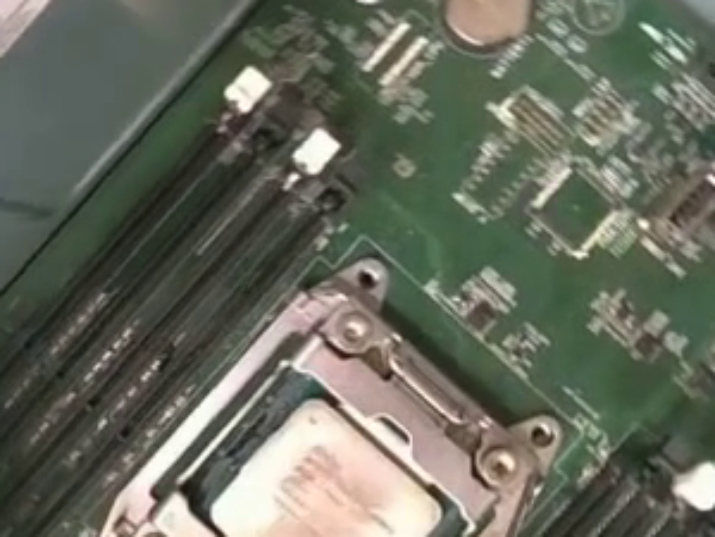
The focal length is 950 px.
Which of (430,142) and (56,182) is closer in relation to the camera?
(56,182)

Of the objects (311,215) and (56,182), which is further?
(311,215)

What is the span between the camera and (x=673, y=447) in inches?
8.53

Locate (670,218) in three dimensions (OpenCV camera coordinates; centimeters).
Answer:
(7.0, -1.1, 22.4)

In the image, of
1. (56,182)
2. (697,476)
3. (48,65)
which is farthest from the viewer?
(697,476)

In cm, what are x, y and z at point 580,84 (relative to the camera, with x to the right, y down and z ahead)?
(5.3, -4.4, 23.4)

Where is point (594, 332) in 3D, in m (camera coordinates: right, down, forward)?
(0.056, 0.015, 0.234)

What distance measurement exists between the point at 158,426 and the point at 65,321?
33 millimetres

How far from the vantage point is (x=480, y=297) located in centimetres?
23.1

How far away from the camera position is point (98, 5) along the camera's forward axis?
0.459 feet

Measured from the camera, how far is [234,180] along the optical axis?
22.1 cm

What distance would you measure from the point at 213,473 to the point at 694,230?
0.129 metres

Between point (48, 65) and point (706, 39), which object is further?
point (706, 39)

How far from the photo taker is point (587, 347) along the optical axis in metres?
0.234

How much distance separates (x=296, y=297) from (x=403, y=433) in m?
0.040

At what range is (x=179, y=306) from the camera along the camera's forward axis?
0.221 m

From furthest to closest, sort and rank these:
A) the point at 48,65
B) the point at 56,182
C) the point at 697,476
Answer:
the point at 697,476, the point at 56,182, the point at 48,65

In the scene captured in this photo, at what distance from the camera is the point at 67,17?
0.132 m

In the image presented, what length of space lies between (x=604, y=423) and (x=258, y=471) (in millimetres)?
84

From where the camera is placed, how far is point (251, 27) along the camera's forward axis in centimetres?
22.5

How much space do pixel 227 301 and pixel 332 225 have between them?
3.1 centimetres

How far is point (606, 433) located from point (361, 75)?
10.4cm

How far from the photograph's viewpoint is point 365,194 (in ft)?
0.748
